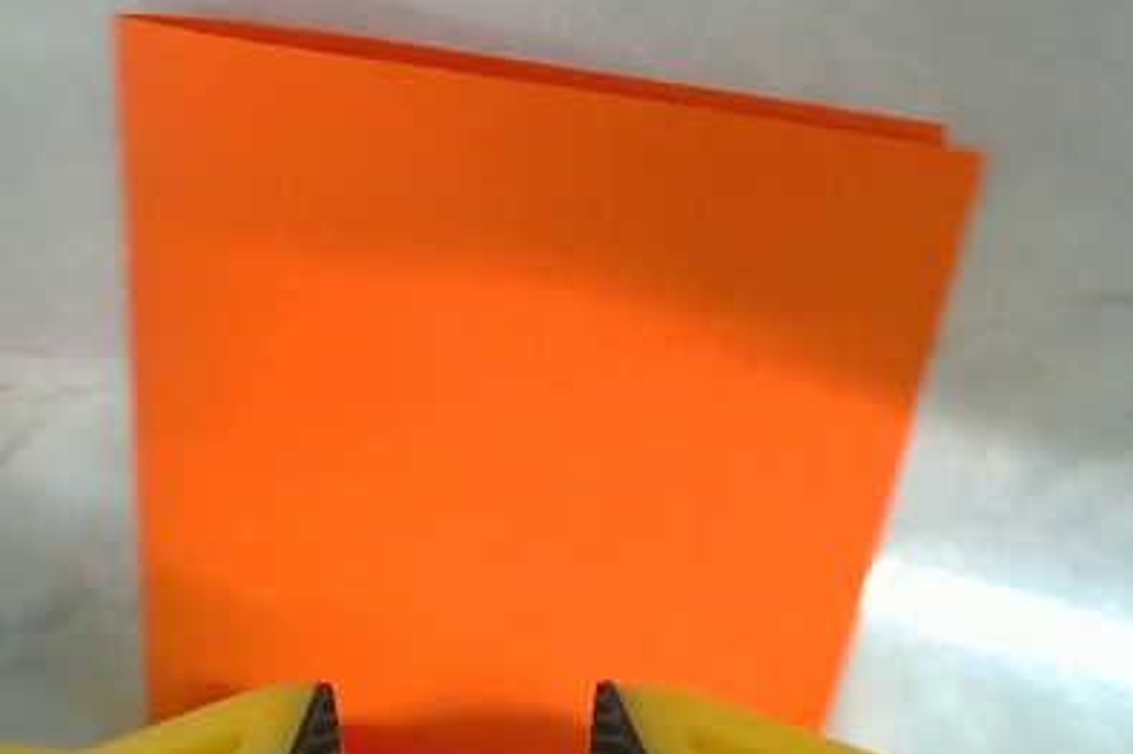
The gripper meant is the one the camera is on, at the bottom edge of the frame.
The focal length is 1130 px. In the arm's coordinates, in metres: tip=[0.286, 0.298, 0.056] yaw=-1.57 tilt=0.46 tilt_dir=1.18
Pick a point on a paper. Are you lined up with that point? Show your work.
Paper: pixel (517, 457)
Going straight down, the gripper lands at: (628, 502)
Offset right in the picture ≈ -0.014 m
Offset up in the picture ≈ 0.004 m
Picture right, in the arm's axes = (cos(yaw), sin(yaw)) = (cos(-1.57), sin(-1.57)) = (0.001, -1.000)
Picture up, in the arm's axes = (-sin(yaw), cos(yaw)) = (1.000, 0.001)
Move = offset right · picture right + offset up · picture up = -0.014 · (0.001, -1.000) + 0.004 · (1.000, 0.001) = (0.004, 0.014) m
New position = tip + move = (0.286, 0.298) + (0.004, 0.014) = (0.290, 0.312) m
Distance to move = √(0.004² + 0.014²) = 0.015 m
Lined up (within 0.02 m)? 0.015 < 0.02, so yes
